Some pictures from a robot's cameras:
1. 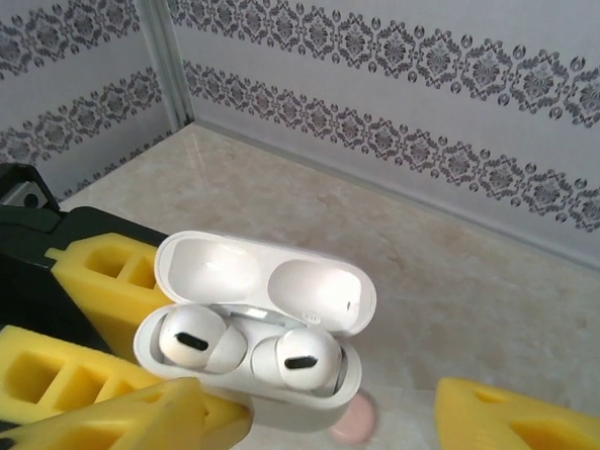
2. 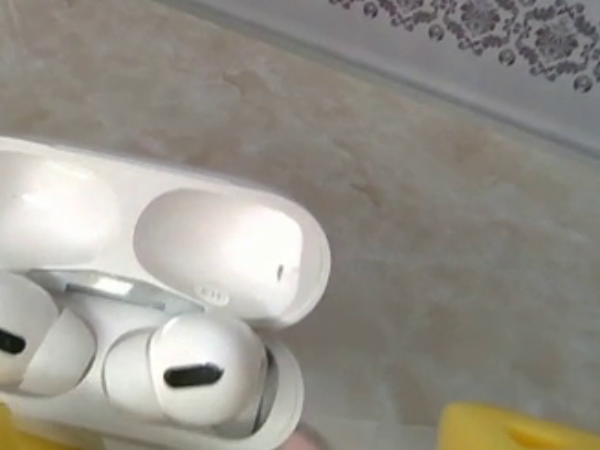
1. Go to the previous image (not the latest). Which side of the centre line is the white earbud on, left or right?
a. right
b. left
b
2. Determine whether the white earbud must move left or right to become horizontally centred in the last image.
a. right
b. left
a
